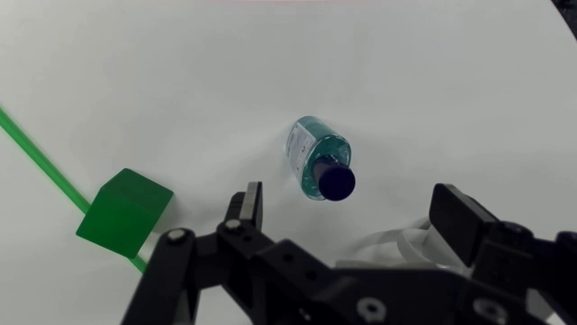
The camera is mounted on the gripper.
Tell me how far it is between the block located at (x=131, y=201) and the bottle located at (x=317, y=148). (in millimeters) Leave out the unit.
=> 157
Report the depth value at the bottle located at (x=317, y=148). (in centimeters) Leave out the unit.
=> 20.8
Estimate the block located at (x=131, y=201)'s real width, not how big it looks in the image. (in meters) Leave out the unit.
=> 0.049
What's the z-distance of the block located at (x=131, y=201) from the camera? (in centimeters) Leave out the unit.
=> 24.9
